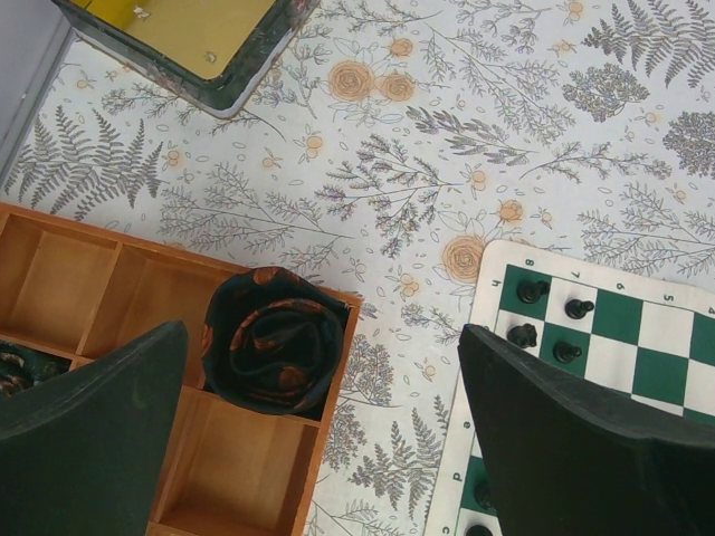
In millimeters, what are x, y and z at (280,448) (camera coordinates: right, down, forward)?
(-56, 131, 343)

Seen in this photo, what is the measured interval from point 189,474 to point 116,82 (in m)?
0.33

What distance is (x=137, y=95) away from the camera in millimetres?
399

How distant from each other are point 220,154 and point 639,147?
35.4 cm

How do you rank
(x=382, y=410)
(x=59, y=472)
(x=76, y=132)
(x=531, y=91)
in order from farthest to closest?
(x=531, y=91) → (x=76, y=132) → (x=382, y=410) → (x=59, y=472)

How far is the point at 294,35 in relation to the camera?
0.42 meters

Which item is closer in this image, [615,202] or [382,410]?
[382,410]

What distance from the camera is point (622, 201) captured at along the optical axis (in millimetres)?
407

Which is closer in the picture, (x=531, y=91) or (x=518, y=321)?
(x=518, y=321)

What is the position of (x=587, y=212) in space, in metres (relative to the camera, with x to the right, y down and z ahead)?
(0.188, -0.045, 0.402)

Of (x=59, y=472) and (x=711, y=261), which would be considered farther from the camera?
(x=711, y=261)

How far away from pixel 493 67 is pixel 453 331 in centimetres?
23.5

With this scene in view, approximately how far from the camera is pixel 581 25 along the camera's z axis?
1.452 ft

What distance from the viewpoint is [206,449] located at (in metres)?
0.34

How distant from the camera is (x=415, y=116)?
411 mm

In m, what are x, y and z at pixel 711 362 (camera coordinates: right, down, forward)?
(0.272, 0.073, 0.381)

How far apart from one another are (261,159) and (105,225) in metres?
0.14

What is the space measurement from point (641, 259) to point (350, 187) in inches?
9.54

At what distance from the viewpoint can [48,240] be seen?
1.189 feet

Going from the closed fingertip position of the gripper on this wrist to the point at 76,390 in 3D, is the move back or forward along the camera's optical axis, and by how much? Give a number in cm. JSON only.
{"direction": "back", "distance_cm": 6.2}

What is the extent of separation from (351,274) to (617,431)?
0.31m

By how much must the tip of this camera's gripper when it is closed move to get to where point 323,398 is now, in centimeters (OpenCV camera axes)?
(-1.2, 6.5, 16.5)

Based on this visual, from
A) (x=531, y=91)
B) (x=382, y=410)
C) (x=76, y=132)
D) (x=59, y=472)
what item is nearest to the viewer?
(x=59, y=472)

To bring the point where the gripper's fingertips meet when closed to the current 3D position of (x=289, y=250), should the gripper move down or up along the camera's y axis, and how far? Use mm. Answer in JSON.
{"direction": "up", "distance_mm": 34}

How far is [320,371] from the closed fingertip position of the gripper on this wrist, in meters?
0.16

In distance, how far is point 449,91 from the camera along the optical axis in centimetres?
41.9

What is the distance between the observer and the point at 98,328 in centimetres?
31.9
